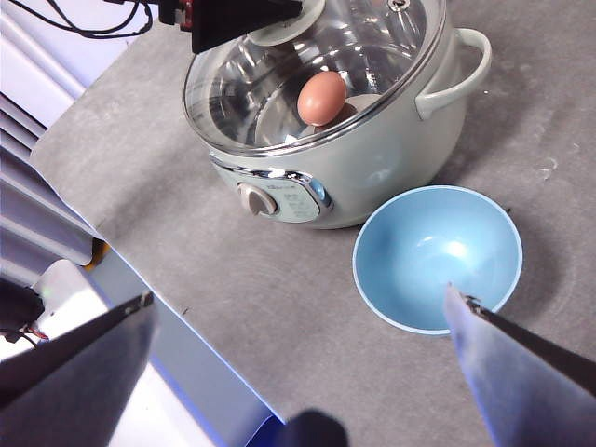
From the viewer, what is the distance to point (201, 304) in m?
0.44

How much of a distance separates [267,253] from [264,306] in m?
0.06

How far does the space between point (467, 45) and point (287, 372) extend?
0.31 meters

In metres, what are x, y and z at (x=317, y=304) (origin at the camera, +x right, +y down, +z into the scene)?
(0.011, 0.077, 0.392)

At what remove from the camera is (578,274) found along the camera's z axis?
0.32 metres

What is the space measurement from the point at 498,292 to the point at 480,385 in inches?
8.76

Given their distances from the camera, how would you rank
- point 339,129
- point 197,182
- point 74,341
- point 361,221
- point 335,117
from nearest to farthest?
point 74,341 < point 339,129 < point 361,221 < point 335,117 < point 197,182

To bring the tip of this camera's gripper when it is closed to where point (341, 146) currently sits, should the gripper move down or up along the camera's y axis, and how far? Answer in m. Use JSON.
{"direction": "up", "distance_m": 0.082}

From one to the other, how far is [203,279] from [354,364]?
0.39 m

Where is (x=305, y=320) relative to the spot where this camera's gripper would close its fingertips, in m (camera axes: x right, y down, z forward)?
(0.001, 0.066, 0.255)

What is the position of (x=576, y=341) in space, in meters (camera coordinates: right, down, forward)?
(0.192, 0.084, 0.298)

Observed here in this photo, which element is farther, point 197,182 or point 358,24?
point 197,182

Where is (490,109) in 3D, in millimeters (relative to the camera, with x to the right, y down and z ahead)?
(186, -114, 425)

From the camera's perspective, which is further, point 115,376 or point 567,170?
point 567,170

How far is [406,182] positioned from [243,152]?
140mm

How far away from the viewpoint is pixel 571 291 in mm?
315

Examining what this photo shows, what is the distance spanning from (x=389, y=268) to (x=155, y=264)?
28.8cm

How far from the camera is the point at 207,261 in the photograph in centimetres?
47.2

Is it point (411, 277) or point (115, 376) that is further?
point (411, 277)

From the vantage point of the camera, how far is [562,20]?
44.5 cm

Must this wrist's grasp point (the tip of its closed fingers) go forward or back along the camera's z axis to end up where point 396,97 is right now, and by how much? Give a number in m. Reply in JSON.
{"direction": "forward", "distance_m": 0.166}

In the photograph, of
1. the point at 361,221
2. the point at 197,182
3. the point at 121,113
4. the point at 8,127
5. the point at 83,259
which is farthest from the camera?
the point at 83,259

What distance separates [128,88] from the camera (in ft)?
2.43

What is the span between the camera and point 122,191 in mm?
598

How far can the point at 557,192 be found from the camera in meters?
0.36

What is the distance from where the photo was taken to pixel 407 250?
1.206ft

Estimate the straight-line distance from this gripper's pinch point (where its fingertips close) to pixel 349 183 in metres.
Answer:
0.22
